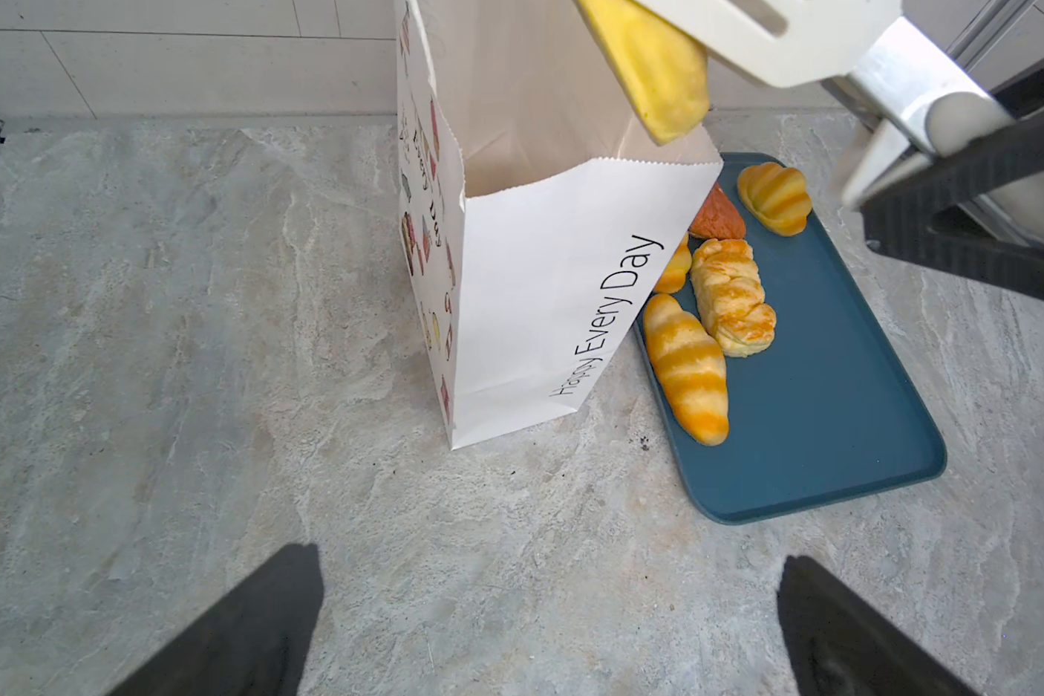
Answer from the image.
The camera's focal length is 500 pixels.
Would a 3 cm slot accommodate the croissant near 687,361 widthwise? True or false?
false
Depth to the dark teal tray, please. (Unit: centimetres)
46.3 cm
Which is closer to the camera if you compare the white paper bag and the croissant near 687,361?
the white paper bag
